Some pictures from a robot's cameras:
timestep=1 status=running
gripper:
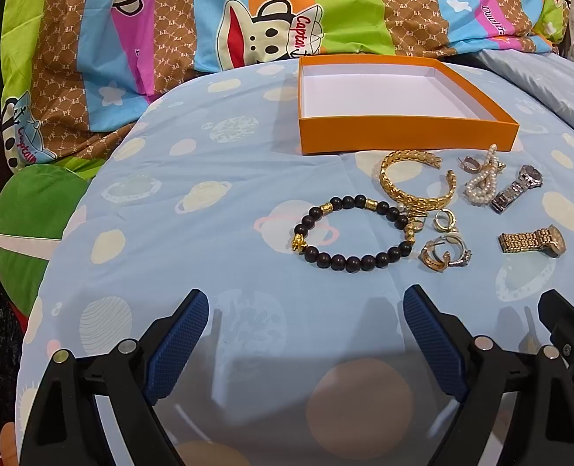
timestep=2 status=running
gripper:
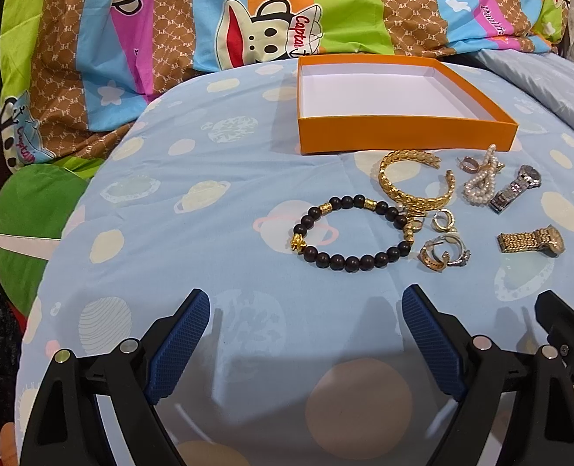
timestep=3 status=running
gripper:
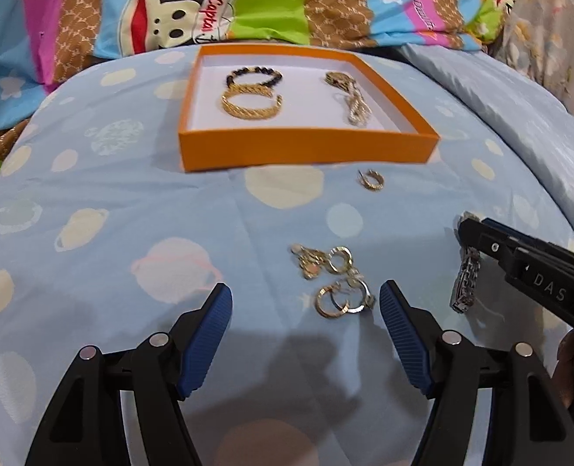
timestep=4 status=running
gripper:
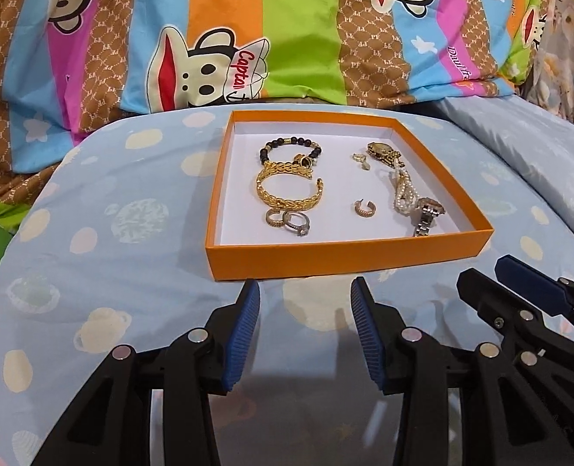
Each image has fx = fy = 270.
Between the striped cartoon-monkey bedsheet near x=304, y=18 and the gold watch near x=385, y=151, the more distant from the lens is the striped cartoon-monkey bedsheet.
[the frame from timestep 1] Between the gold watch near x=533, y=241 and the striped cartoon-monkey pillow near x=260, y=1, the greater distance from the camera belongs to the striped cartoon-monkey pillow.
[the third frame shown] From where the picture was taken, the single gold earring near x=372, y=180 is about 19 centimetres away.
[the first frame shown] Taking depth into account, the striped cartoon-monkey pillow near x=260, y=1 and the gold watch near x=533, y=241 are 56 centimetres apart.
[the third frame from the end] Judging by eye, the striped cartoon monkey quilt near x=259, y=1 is 37 centimetres from the camera.
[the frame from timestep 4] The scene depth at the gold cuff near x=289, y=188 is 24 centimetres.
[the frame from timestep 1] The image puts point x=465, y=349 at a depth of 6 centimetres.
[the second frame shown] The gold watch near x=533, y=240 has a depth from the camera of 13 centimetres.
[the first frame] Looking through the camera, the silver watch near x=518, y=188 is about 15 centimetres away.
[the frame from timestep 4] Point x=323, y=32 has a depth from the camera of 39 centimetres.
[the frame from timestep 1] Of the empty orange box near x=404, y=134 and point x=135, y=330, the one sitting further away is the empty orange box near x=404, y=134.
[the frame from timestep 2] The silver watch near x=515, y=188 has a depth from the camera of 15 centimetres.
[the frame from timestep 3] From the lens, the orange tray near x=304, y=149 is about 18 centimetres away.
